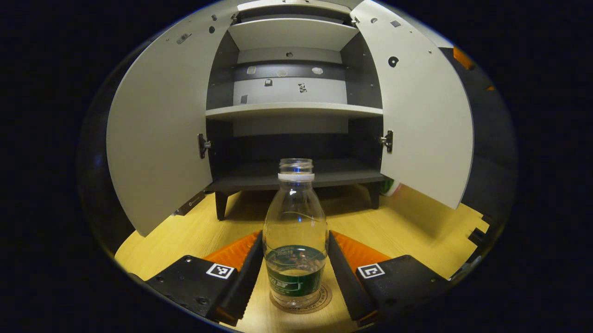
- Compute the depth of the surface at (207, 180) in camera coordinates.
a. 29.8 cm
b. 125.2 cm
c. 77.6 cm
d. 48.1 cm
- a
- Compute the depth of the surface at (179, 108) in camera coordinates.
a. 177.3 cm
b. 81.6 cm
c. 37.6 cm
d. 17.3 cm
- d
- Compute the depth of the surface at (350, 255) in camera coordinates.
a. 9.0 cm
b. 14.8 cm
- a
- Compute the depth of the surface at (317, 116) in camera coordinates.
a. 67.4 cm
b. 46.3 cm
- b
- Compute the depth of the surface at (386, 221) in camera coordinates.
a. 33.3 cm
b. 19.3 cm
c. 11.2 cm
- a
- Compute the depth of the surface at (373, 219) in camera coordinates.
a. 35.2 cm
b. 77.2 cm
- a
